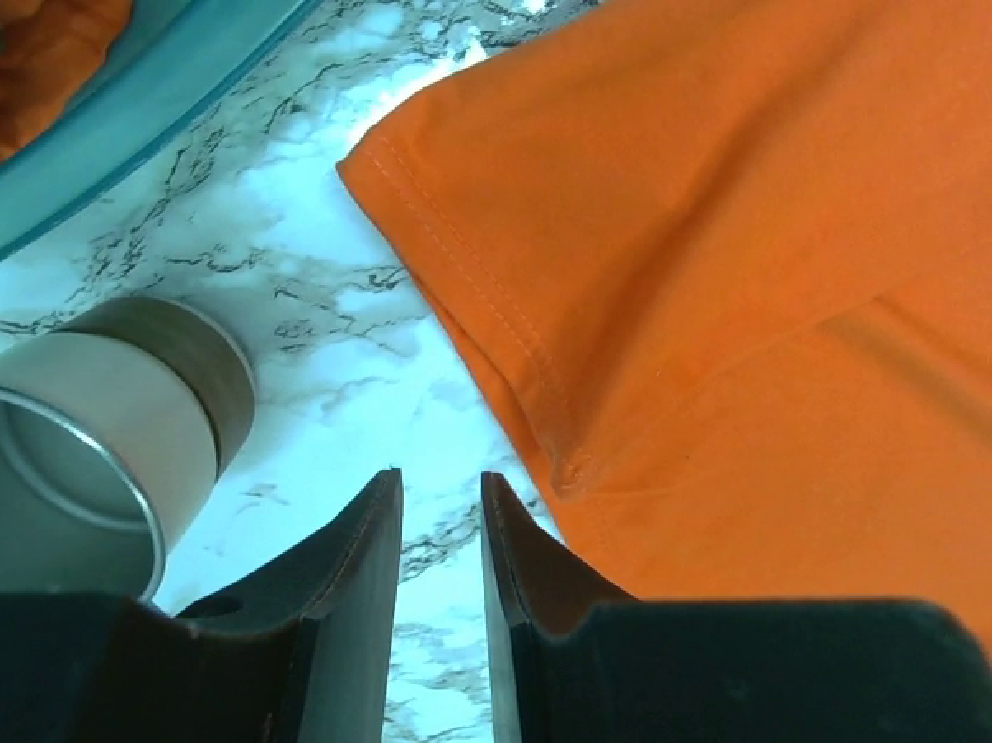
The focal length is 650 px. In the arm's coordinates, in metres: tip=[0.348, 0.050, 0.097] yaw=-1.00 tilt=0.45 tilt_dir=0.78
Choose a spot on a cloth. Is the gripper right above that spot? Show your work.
Cloth: pixel (689, 226)
Spot straight below the gripper: (472, 368)
Gap right in the image ≈ 0.064 m
Gap up in the image ≈ 0.047 m
Image right, in the arm's axes = (cos(yaw), sin(yaw)) = (cos(-1.00), sin(-1.00)) = (0.540, -0.841)
Image up, in the arm's axes = (-sin(yaw), cos(yaw)) = (0.841, 0.540)
Move = gap right × image right + gap up × image up = 0.064 × (0.540, -0.841) + 0.047 × (0.841, 0.540) = (0.074, -0.028) m
New position = tip + move = (0.348, 0.050) + (0.074, -0.028) = (0.422, 0.022) m
Distance to move = √(0.074² + (-0.028)²) = 0.079 m
Lined up (within 0.02 m)? 0.079 ≥ 0.02, so no
